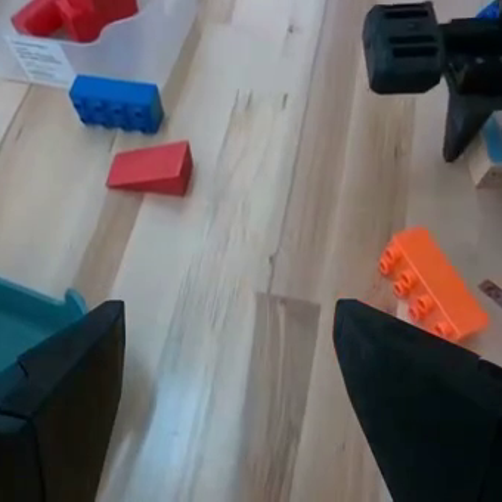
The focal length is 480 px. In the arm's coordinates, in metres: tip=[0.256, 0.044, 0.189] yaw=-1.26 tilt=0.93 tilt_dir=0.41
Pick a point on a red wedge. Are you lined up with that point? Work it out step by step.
Red wedge: at (149, 169)
Where the gripper would land if it went straight down: (247, 455)
Offset right in the picture ≈ -0.055 m
Offset up in the picture ≈ 0.179 m
Picture right, in the arm's axes = (cos(yaw), sin(yaw)) = (cos(-1.26), sin(-1.26)) = (0.306, -0.952)
Picture up, in the arm's axes = (-sin(yaw), cos(yaw)) = (0.952, 0.306)
Move = offset right × picture right + offset up × picture up = -0.055 × (0.306, -0.952) + 0.179 × (0.952, 0.306) = (0.154, 0.107) m
New position = tip + move = (0.256, 0.044) + (0.154, 0.107) = (0.410, 0.151) m
Length of the move = √(0.154² + 0.107²) = 0.188 m
Lined up (within 0.02 m)? 0.188 ≥ 0.02, so no
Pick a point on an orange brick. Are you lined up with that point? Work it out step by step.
Orange brick: at (433, 279)
Where the gripper would land if it went straight down: (247, 455)
Offset right in the picture ≈ 0.107 m
Offset up in the picture ≈ 0.080 m
Picture right, in the arm's axes = (cos(yaw), sin(yaw)) = (cos(-1.26), sin(-1.26)) = (0.306, -0.952)
Picture up, in the arm's axes = (-sin(yaw), cos(yaw)) = (0.952, 0.306)
Move = offset right × picture right + offset up × picture up = 0.107 × (0.306, -0.952) + 0.080 × (0.952, 0.306) = (0.109, -0.077) m
New position = tip + move = (0.256, 0.044) + (0.109, -0.077) = (0.365, -0.033) m
Length of the move = √(0.109² + (-0.077)²) = 0.133 m
Lined up (within 0.02 m)? 0.133 ≥ 0.02, so no
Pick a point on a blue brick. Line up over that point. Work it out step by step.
Blue brick: at (117, 104)
Where the gripper would land if it went straight down: (247, 455)
Offset right in the picture ≈ -0.077 m
Offset up in the picture ≈ 0.228 m
Picture right, in the arm's axes = (cos(yaw), sin(yaw)) = (cos(-1.26), sin(-1.26)) = (0.306, -0.952)
Picture up, in the arm's axes = (-sin(yaw), cos(yaw)) = (0.952, 0.306)
Move = offset right × picture right + offset up × picture up = -0.077 × (0.306, -0.952) + 0.228 × (0.952, 0.306) = (0.193, 0.143) m
New position = tip + move = (0.256, 0.044) + (0.193, 0.143) = (0.449, 0.187) m
Length of the move = √(0.193² + 0.143²) = 0.240 m
Already lined up (within 0.02 m)? 0.240 ≥ 0.02, so no
